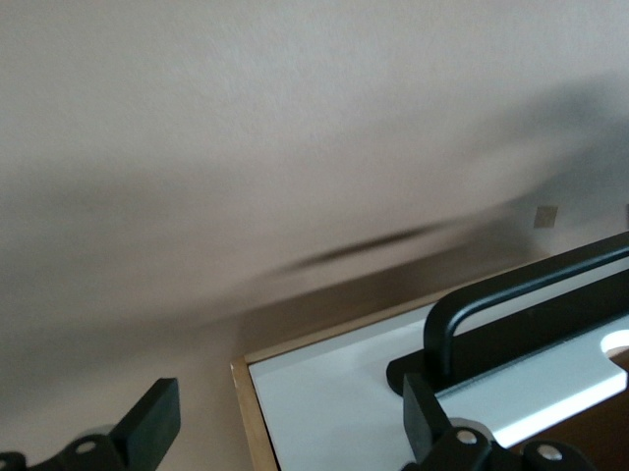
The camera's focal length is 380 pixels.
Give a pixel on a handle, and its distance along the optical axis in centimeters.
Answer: 513,280, 22 cm
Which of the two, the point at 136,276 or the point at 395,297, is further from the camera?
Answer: the point at 395,297
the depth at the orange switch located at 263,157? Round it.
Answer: not in the image
